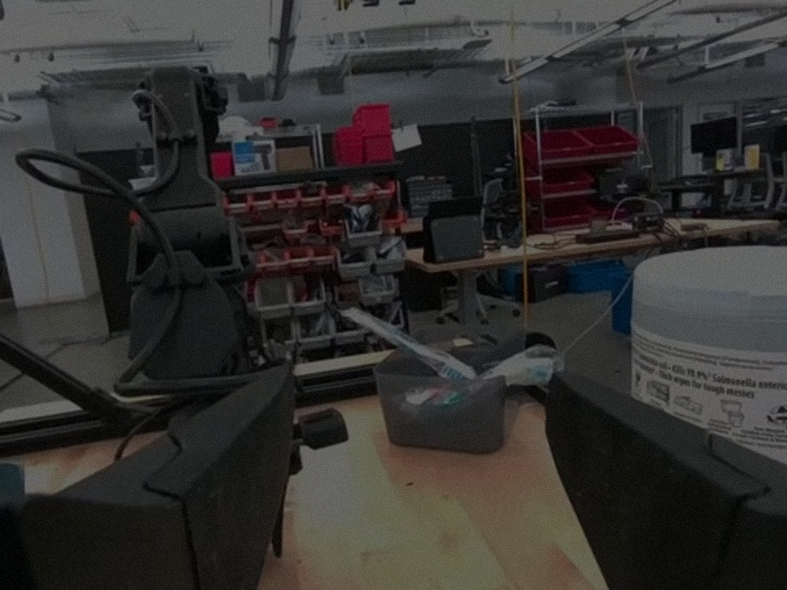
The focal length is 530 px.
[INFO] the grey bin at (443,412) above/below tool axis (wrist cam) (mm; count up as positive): -241
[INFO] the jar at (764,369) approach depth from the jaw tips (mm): 101
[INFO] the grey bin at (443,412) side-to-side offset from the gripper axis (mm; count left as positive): -68
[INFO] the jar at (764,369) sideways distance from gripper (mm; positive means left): -158
